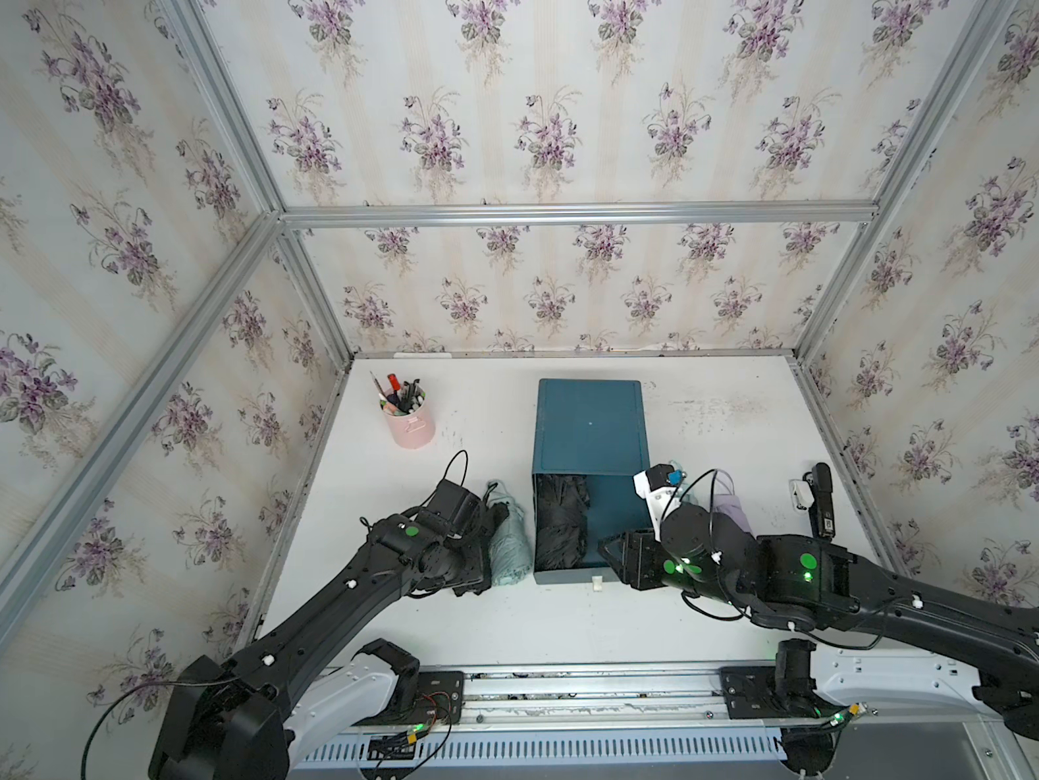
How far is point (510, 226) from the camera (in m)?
1.025
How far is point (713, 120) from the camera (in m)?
0.869
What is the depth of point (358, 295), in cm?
113.5
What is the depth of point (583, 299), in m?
1.156
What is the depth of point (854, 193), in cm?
96.7
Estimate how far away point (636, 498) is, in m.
0.619
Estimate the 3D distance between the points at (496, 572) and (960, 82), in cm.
111.8
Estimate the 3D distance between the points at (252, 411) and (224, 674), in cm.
61.7
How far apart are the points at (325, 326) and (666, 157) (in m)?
0.853
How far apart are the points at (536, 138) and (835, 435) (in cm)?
93.2
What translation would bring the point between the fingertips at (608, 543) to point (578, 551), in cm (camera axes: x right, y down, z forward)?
-3.9, 2.2, 3.9
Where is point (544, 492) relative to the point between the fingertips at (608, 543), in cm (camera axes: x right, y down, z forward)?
-9.1, -5.4, 8.9
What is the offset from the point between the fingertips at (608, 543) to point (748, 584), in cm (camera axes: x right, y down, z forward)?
11.9, -1.7, -19.1
